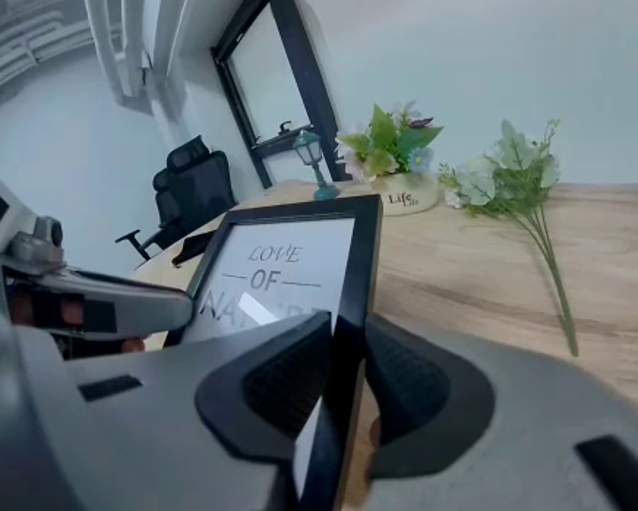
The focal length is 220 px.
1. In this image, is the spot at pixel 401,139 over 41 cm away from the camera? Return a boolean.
False
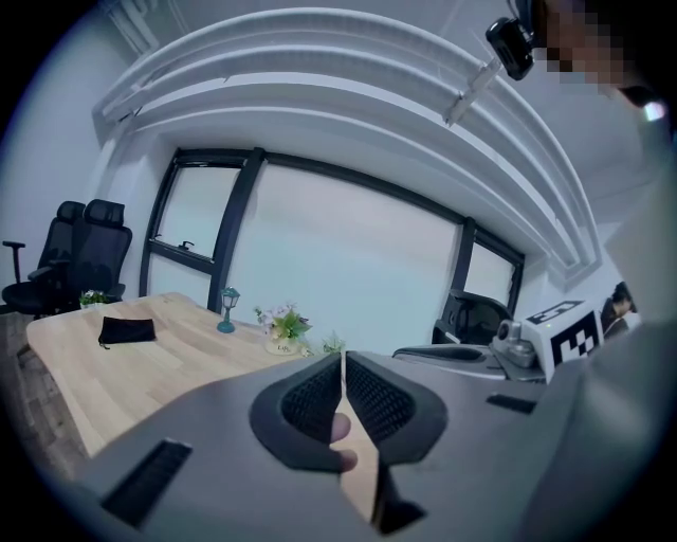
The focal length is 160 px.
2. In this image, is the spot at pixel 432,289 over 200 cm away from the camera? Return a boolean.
False
